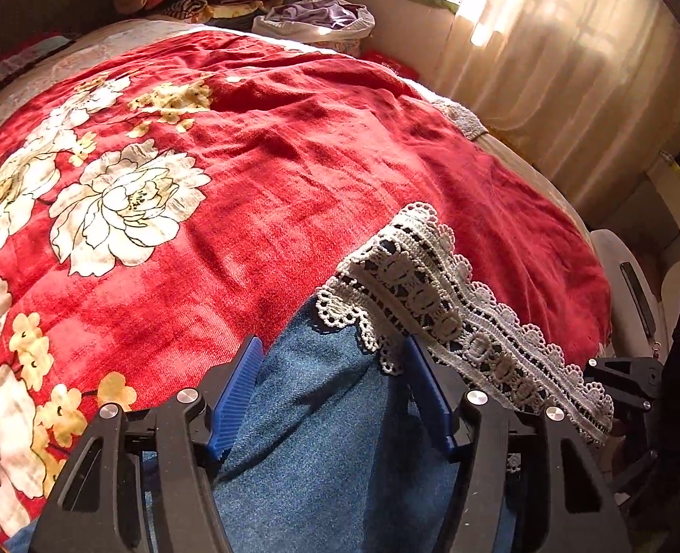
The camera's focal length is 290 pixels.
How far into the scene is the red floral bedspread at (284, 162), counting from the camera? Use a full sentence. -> From the lens, the red floral bedspread at (284, 162) is about 16.4 centimeters away.
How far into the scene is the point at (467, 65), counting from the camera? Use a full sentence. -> From the lens, the point at (467, 65) is about 92.8 centimeters away.
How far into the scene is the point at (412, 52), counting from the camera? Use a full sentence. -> From the lens, the point at (412, 52) is about 106.5 centimeters away.
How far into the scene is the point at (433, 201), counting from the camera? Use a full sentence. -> From the lens, the point at (433, 201) is about 17.5 centimeters away.
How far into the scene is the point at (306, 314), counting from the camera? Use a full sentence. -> From the lens, the point at (306, 314) is about 10.8 centimeters away.
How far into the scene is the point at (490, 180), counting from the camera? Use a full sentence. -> From the lens, the point at (490, 180) is about 21.3 centimeters away.
